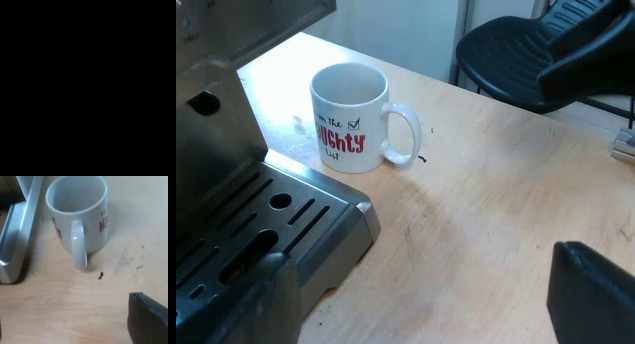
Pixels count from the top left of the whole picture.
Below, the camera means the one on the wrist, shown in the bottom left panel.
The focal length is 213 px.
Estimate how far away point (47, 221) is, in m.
0.393
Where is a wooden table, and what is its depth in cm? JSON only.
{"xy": [59, 291], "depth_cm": 31.2}
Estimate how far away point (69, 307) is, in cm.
29.5
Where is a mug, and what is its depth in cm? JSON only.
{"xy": [78, 214], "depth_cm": 26.2}
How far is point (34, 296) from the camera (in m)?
0.316
